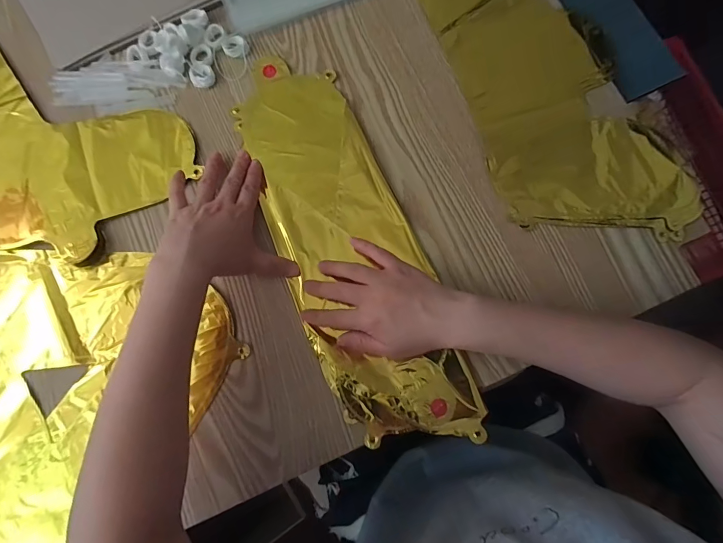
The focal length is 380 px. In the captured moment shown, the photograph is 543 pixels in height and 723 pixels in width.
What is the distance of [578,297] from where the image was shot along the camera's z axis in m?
0.39

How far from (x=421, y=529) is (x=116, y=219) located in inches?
16.47

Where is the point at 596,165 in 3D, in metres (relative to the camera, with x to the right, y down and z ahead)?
(0.261, -0.117, 0.422)

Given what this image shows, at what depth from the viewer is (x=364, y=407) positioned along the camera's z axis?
35.9cm

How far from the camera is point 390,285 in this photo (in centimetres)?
34.6

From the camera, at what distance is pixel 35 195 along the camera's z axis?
1.315 ft

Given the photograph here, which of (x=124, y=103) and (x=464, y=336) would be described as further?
(x=124, y=103)

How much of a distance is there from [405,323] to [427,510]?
0.18m

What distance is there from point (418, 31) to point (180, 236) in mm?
359

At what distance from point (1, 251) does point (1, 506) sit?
24.2 centimetres

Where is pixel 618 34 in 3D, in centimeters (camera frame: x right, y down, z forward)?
(35.6, -32.8, 52.6)

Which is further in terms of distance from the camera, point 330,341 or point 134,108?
point 134,108

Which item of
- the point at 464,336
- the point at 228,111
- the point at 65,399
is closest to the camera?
the point at 464,336

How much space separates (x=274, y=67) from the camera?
1.426ft

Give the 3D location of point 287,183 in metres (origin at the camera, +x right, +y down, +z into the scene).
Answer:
(-0.079, -0.094, 0.406)

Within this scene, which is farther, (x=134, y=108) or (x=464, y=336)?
(x=134, y=108)

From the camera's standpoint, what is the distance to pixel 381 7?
45.6cm

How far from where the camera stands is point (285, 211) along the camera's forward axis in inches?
15.79

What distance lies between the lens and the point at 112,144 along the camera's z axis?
1.347 feet

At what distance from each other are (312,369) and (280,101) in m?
0.29

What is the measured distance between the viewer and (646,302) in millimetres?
384

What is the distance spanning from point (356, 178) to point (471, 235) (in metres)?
0.14

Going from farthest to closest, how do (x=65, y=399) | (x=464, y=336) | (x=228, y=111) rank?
(x=228, y=111)
(x=65, y=399)
(x=464, y=336)
